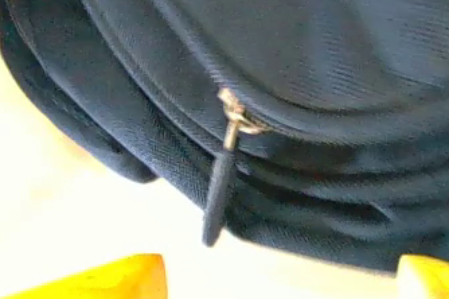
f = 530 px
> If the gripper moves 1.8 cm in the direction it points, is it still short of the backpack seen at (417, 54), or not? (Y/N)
Y
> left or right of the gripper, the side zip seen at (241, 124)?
left
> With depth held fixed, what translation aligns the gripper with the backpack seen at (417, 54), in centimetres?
2.8 cm to the right, then 3.0 cm up
